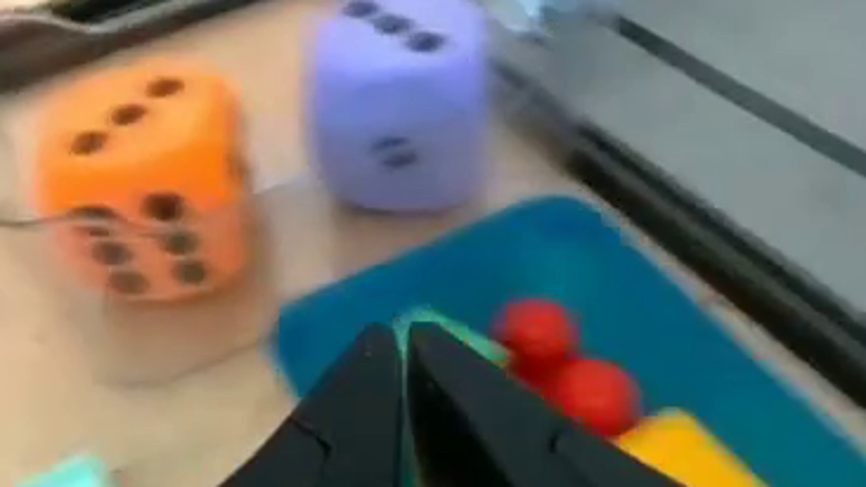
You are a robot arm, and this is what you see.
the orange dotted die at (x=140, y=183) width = 8.2 centimetres
